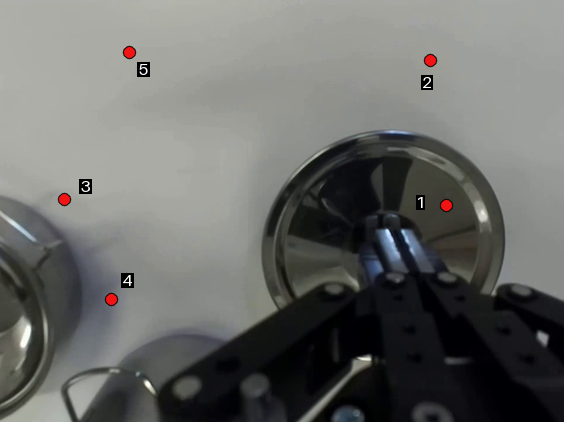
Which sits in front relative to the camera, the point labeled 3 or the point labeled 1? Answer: point labeled 1
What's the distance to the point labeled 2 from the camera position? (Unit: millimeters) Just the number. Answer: 174
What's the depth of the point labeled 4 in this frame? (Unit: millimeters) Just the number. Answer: 213
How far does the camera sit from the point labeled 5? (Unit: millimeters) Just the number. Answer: 184
